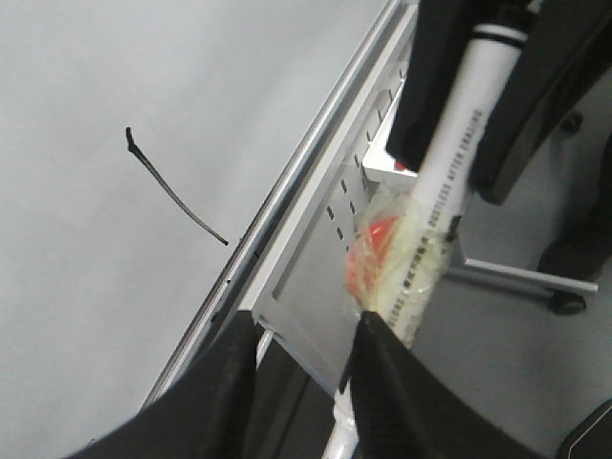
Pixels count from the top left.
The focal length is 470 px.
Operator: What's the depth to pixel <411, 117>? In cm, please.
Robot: 11.3 cm
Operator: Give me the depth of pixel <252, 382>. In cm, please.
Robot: 10.5 cm
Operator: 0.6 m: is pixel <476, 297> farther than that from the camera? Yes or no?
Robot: yes
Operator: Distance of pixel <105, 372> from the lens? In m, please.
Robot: 0.293 m
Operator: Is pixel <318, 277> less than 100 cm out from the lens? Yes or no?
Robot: yes
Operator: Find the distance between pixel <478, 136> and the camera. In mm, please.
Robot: 109 mm
